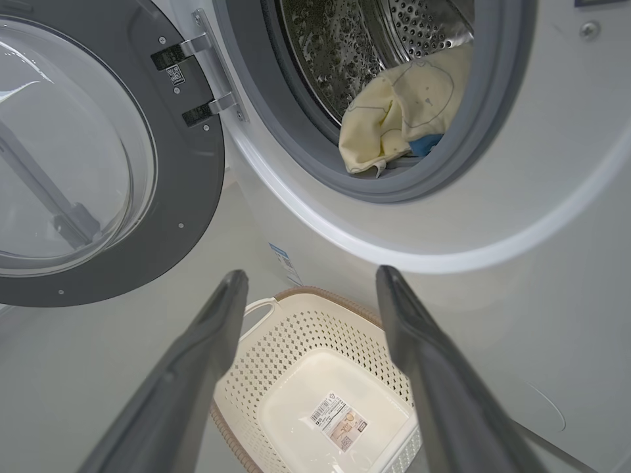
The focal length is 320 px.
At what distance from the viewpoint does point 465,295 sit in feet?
1.017

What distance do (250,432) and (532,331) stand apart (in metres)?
0.382

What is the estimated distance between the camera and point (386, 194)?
335 mm

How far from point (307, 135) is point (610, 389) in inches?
15.06

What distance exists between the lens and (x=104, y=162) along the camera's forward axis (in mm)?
389

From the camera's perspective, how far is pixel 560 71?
6.58 inches

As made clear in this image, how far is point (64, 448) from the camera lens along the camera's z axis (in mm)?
560

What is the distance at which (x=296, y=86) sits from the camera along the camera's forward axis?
16.52 inches

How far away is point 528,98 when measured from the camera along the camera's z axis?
0.616ft

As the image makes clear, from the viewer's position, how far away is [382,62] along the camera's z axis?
53.2 centimetres

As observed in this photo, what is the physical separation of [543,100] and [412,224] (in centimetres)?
16.9

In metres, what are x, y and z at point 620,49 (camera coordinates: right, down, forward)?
(0.141, -0.086, 0.143)

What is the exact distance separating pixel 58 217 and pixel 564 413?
602 millimetres

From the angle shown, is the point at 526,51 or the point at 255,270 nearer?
the point at 526,51

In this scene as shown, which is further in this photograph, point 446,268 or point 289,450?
point 289,450

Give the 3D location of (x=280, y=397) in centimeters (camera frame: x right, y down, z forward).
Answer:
(-5.8, 26.5, 53.4)

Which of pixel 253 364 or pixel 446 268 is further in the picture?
pixel 253 364

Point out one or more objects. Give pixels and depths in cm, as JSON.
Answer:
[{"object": "basket", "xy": [301, 341], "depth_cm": 56.7}]
